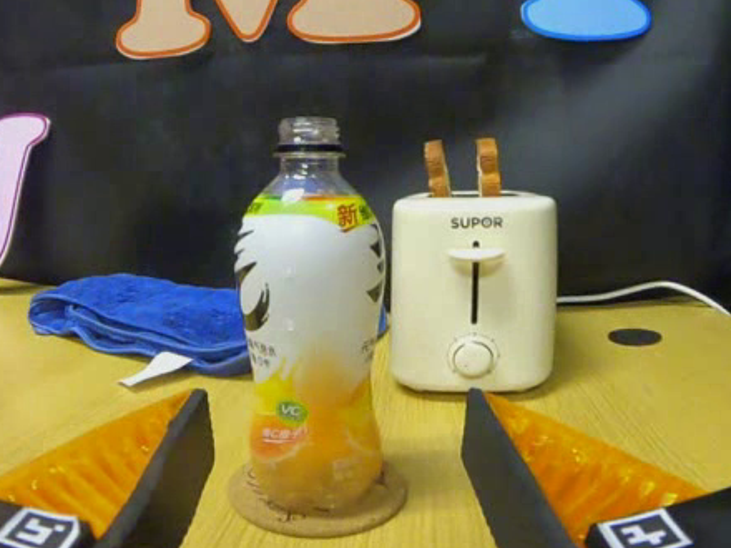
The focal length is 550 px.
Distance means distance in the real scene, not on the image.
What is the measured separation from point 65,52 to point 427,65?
0.406m

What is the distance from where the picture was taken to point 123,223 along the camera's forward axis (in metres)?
0.558

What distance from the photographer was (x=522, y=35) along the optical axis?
0.469 m

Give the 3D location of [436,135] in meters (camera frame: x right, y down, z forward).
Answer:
(0.071, -0.154, 0.509)

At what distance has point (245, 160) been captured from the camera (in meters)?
0.536

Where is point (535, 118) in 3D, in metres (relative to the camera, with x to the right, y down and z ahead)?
(0.171, -0.168, 0.488)

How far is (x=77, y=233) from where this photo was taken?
560mm

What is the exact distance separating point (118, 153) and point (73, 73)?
0.389 ft

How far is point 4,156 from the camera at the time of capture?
20.09 inches

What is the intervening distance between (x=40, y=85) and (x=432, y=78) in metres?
0.445

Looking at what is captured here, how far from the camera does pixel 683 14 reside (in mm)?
441

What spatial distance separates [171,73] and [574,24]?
1.417ft

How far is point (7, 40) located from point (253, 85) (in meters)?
0.329

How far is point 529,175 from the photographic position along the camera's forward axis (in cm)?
50.4

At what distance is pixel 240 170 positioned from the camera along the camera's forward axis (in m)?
0.539

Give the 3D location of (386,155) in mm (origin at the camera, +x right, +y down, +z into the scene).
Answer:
(21, -135, 525)

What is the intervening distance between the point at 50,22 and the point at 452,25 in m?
0.458

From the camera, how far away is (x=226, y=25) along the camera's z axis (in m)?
0.487
